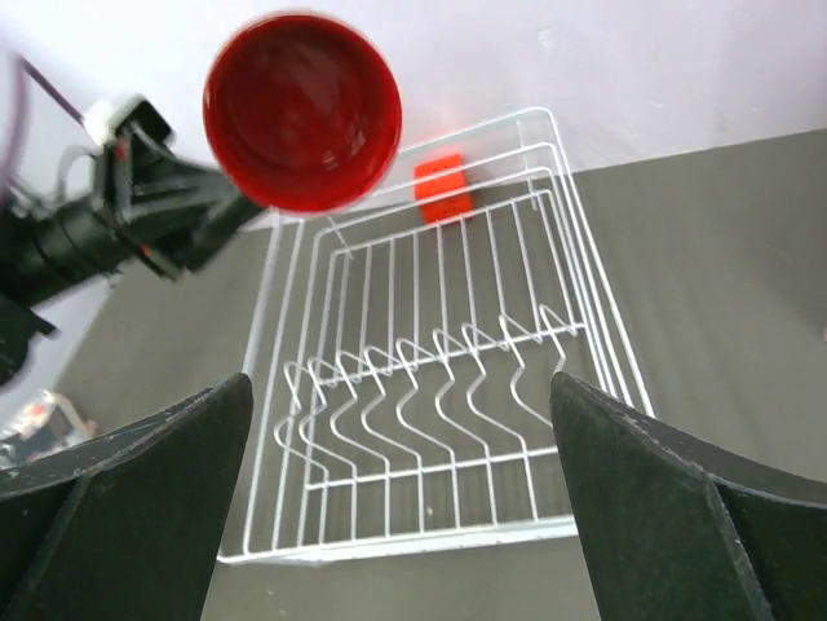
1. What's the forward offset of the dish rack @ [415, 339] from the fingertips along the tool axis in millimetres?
I'd say 240 mm.
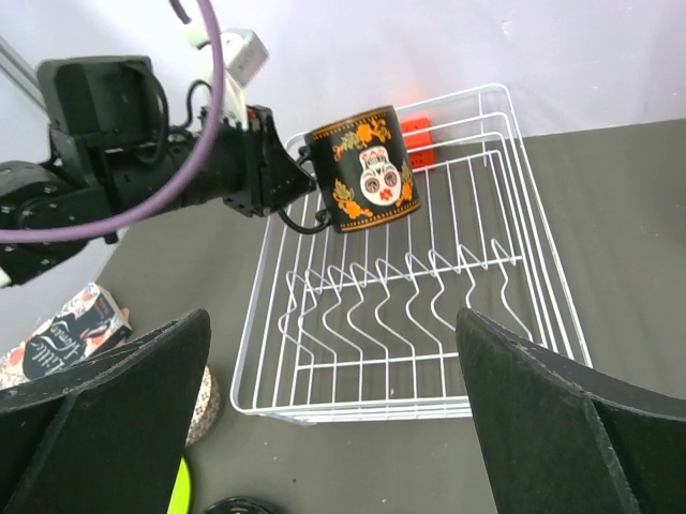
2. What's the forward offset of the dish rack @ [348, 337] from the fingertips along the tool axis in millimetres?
I'd say 179 mm.
